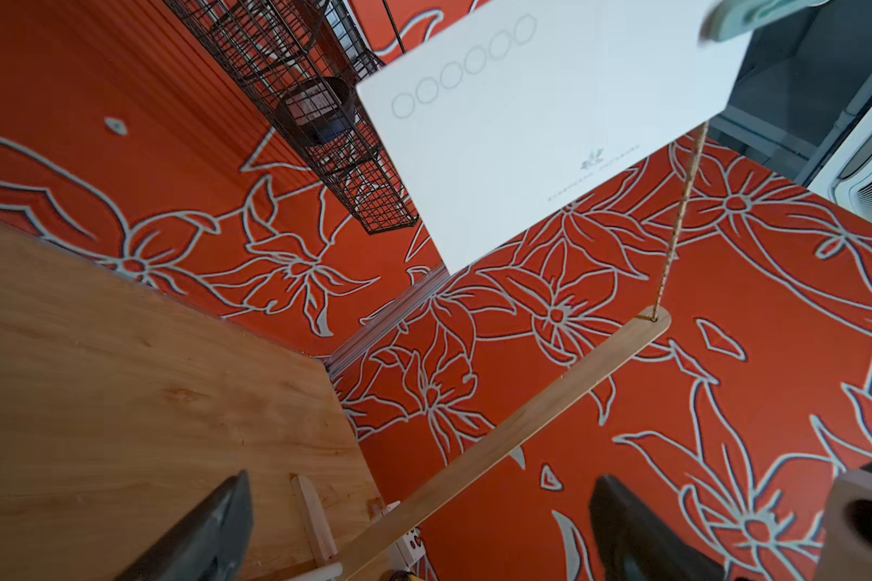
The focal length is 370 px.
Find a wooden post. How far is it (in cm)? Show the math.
Position in the image: (640, 331)
Edges: (342, 566), (666, 311)
Span in the image = sqrt((666 - 342)^2 + (566 - 311)^2) = 412 px
Physical span ≈ 43.8 cm
Distance from the camera = focal length * physical span / span in the image = 370 * 43.8 / 412 = 39.3 cm
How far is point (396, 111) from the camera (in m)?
0.111
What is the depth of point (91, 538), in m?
0.256
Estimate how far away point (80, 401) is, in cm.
31.0
